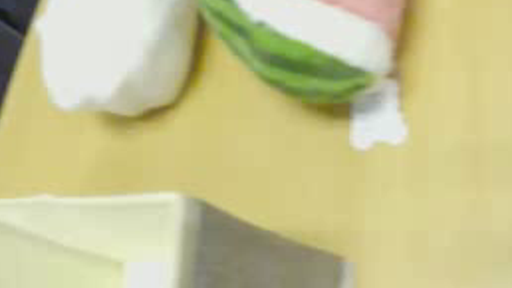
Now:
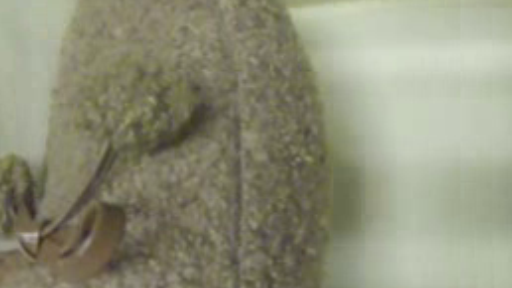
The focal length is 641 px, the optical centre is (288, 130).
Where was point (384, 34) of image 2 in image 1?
out of view
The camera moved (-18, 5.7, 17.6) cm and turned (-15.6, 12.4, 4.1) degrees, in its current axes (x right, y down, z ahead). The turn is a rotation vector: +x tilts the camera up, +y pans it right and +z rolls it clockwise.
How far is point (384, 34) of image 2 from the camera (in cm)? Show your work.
In image 1: out of view, so can't triangulate
Estimated depth ≈ 24.8 cm
